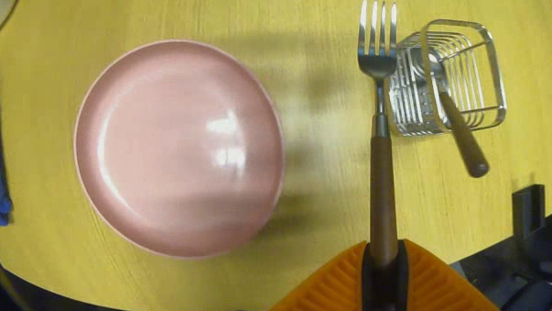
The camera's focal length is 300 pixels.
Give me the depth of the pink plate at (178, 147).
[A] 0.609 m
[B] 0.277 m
[B]
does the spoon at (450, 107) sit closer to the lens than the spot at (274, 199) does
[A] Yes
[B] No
[A]
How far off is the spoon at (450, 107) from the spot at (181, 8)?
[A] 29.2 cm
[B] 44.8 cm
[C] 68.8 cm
[A]
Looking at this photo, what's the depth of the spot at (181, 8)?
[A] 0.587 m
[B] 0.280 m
[B]
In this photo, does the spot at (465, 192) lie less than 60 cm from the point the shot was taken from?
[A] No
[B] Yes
[B]
